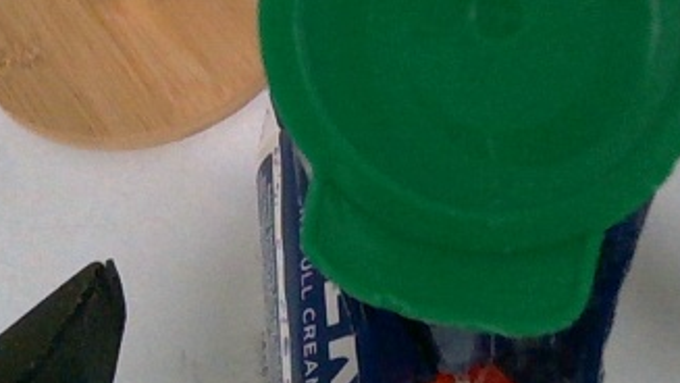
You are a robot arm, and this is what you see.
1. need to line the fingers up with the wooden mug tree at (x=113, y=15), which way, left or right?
Left!
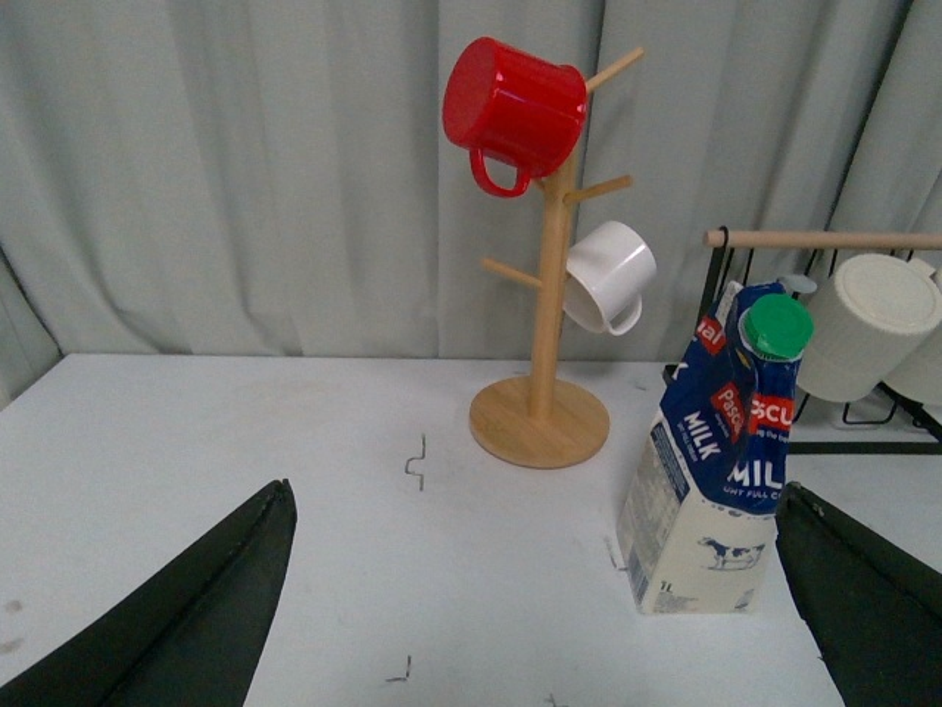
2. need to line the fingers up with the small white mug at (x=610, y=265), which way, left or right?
Right!
